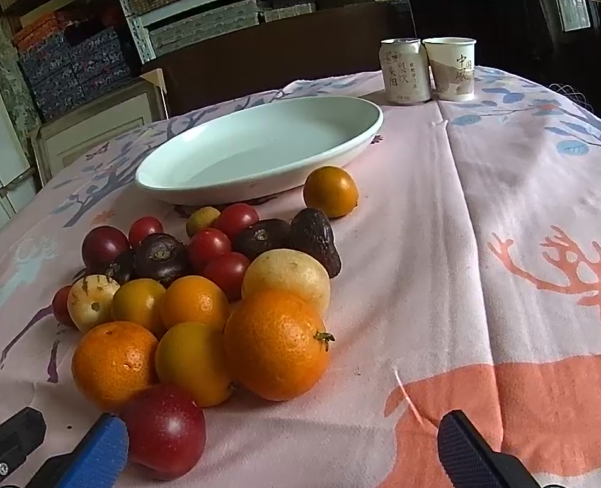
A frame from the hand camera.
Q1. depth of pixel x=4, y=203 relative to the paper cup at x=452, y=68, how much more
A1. 784 millimeters

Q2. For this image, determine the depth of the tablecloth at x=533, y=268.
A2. 191 millimeters

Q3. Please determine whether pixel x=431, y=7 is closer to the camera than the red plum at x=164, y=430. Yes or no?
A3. no

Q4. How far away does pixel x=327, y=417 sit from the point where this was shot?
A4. 143 millimeters

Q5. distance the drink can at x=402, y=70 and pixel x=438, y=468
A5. 473 millimeters

